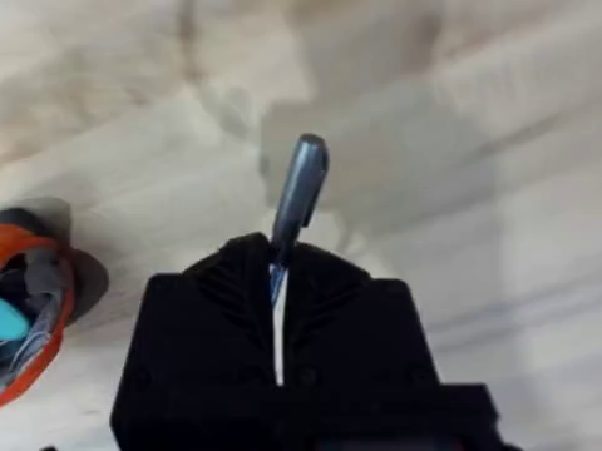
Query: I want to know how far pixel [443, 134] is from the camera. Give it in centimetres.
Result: 28.4
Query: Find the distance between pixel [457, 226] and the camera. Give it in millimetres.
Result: 310
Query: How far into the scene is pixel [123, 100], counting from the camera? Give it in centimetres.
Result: 27.5
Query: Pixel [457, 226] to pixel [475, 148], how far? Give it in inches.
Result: 2.1
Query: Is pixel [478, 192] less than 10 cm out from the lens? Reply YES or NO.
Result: NO
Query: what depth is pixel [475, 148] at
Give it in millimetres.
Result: 287
